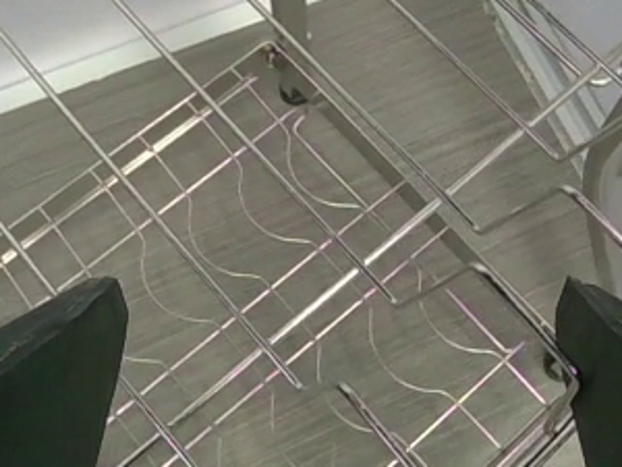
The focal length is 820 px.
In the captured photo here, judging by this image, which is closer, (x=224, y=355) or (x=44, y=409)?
(x=44, y=409)

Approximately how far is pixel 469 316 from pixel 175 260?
19.9cm

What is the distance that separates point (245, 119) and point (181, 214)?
8.3cm

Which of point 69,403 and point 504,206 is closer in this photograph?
point 69,403

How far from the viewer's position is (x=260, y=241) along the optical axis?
55.3cm

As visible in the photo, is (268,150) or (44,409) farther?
(268,150)

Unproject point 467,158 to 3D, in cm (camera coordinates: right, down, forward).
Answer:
(11.1, -5.3, 57.0)

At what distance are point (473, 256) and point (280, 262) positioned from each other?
0.129m

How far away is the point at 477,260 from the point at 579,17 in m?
0.214

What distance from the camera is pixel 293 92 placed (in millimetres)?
586

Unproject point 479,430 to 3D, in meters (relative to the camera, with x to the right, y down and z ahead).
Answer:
(0.106, 0.123, 0.511)

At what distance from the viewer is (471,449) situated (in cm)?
50.8

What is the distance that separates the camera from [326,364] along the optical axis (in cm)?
52.7

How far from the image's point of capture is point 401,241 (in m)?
0.552

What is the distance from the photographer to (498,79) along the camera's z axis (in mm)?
590

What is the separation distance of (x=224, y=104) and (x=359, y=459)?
261mm

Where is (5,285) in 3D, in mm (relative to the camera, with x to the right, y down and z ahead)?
(-201, 34, 547)

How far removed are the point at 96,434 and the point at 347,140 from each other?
1.487 feet

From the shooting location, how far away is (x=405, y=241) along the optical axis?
1.811ft

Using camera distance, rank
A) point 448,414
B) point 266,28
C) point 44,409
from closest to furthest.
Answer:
1. point 44,409
2. point 448,414
3. point 266,28

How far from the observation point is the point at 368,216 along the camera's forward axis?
0.556m

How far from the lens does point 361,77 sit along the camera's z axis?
592 mm

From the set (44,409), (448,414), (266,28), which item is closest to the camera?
(44,409)
